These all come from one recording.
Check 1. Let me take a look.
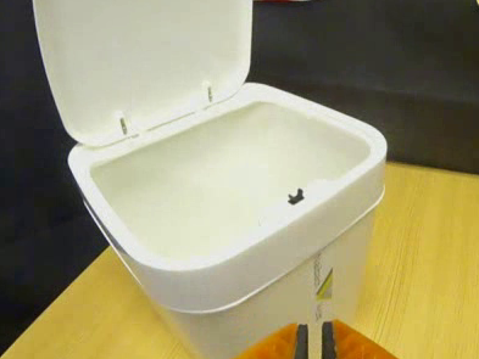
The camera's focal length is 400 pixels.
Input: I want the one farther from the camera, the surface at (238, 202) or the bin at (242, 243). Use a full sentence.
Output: In terms of distance to the camera, between the surface at (238, 202) and the bin at (242, 243) the larger belongs to the surface at (238, 202).
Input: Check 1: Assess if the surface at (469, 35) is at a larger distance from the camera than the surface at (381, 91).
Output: no
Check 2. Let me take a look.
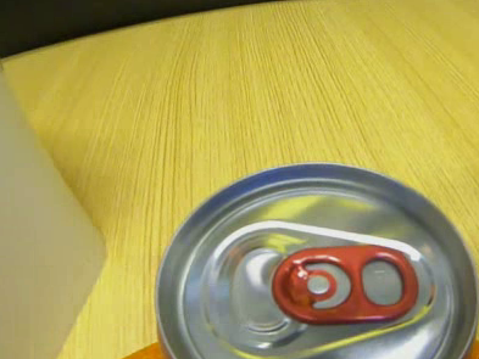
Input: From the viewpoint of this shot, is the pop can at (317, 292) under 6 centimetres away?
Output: no
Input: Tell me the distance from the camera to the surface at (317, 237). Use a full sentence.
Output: The surface at (317, 237) sits 9.1 centimetres from the camera.
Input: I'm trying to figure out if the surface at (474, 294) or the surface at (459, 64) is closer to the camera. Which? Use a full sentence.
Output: Measured from the camera, the closer of the surface at (474, 294) and the surface at (459, 64) is the surface at (474, 294).
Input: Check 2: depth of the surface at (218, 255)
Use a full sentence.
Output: The camera sees the surface at (218, 255) at a depth of 9.3 centimetres.
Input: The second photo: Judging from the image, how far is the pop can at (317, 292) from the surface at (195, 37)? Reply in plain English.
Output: Straight-line distance, the pop can at (317, 292) to the surface at (195, 37): 38.2 centimetres.
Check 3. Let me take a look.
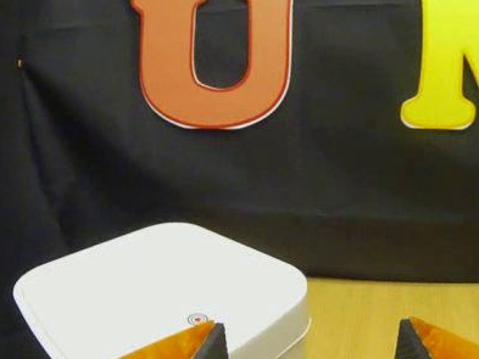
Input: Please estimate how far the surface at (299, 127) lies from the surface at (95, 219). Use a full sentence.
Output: The actual distance between the surface at (299, 127) and the surface at (95, 219) is close to 45.9 centimetres.
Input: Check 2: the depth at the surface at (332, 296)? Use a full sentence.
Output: The surface at (332, 296) lies at roughly 8.2 centimetres from the camera.
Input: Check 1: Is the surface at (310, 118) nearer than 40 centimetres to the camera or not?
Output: yes
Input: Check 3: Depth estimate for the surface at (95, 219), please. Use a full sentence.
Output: Seen from the camera, the surface at (95, 219) lies at a depth of 75.5 centimetres.
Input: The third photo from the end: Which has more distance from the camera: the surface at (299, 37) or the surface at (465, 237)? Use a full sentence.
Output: For the surface at (465, 237) versus the surface at (299, 37), the deeper object is the surface at (299, 37).
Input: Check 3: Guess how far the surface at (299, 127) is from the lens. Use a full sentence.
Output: The surface at (299, 127) sits 59.0 centimetres from the camera.
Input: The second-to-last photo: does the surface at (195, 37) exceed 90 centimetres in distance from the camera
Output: no
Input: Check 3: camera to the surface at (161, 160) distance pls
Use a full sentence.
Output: From the lens, the surface at (161, 160) is about 67.4 centimetres away.
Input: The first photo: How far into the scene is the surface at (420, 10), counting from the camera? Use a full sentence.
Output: The camera sees the surface at (420, 10) at a depth of 46.9 centimetres.
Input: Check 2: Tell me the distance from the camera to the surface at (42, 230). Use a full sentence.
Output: The distance from the camera to the surface at (42, 230) is 18.4 centimetres.
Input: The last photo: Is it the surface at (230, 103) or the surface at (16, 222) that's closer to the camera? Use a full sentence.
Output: Depth-wise, of the surface at (230, 103) and the surface at (16, 222), the nearer is the surface at (230, 103).
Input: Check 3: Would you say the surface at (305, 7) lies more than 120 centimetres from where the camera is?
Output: no
